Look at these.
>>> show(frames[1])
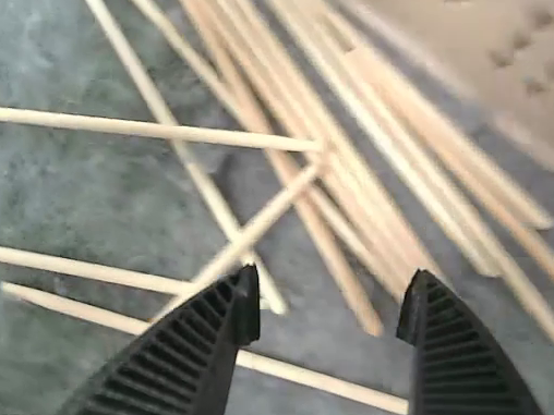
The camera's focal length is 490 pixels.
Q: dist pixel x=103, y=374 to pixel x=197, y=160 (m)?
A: about 0.12 m
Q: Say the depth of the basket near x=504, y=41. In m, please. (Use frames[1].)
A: about 0.16 m
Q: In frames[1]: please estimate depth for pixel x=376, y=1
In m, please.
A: about 0.19 m
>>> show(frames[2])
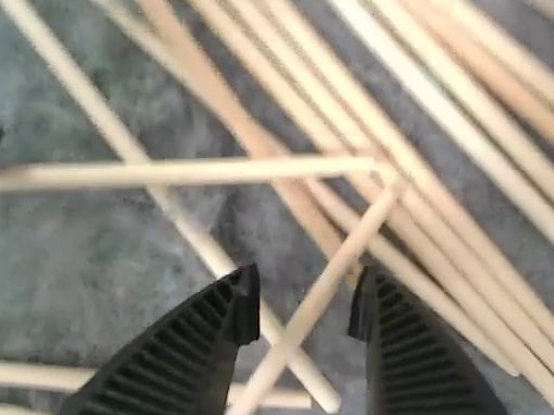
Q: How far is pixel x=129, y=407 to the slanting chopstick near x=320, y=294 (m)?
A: about 0.07 m
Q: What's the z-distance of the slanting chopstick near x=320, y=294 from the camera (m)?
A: about 0.14 m
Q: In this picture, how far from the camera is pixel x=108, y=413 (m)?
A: about 0.08 m
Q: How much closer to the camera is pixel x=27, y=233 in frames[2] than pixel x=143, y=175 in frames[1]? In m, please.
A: 0.06 m
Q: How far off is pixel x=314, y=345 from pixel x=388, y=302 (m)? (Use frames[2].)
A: about 0.04 m
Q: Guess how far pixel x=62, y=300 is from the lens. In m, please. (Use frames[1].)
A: about 0.20 m
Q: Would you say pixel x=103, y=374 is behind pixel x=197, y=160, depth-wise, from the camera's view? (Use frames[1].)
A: no
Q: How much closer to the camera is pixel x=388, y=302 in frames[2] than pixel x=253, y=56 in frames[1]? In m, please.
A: 0.10 m
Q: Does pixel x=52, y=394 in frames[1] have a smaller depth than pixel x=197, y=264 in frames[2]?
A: no
